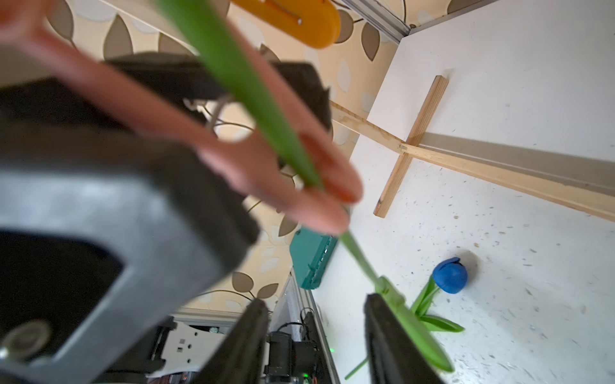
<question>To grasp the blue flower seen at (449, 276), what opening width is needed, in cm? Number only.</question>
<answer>4.0</answer>
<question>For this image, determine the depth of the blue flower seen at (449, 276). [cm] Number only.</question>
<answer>27.3</answer>
